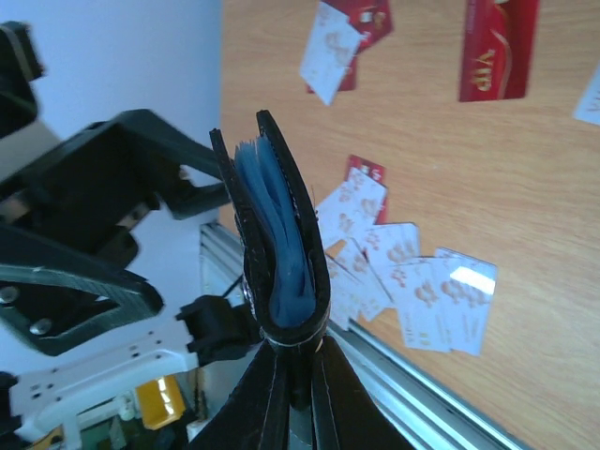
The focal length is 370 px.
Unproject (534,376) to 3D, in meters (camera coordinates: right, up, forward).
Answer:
(0.184, -0.120, 0.283)

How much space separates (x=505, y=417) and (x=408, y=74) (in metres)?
0.311

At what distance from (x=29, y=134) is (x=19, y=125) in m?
0.011

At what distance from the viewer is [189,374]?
1.010m

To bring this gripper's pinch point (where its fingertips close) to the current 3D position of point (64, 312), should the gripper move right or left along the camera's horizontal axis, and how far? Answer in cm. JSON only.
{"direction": "left", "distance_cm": 10.3}

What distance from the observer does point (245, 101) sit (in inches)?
23.07

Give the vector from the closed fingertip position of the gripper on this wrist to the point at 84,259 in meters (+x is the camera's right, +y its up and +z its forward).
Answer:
(-0.077, 0.020, 0.037)

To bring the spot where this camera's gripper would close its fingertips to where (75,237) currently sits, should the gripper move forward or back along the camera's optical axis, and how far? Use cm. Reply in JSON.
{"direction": "forward", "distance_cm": 8.9}

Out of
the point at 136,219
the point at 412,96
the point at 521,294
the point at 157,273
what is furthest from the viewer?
the point at 157,273

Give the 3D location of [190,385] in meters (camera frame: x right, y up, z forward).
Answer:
(-0.296, -0.454, 1.018)

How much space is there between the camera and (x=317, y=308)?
6.8 cm

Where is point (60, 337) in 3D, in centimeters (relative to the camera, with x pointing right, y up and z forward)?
(-10.1, -4.9, 15.6)

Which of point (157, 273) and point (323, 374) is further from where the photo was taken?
point (157, 273)

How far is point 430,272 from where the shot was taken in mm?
346

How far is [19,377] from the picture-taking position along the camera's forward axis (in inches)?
16.27

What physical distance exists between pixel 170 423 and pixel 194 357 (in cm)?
59.8

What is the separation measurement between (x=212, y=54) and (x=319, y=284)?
28.13 inches

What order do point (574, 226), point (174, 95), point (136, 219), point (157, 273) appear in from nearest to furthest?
1. point (136, 219)
2. point (574, 226)
3. point (174, 95)
4. point (157, 273)

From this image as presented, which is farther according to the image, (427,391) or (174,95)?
(174,95)

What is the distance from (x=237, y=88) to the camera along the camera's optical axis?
1.969 ft

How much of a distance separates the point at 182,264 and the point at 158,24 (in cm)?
46.7

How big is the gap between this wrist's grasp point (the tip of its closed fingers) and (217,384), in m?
0.849

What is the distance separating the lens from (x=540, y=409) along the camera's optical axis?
28.3 cm

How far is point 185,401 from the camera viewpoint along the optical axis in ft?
3.141

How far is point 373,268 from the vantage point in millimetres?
406

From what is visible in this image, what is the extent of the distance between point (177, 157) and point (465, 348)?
0.956 feet

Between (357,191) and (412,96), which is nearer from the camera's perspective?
(412,96)
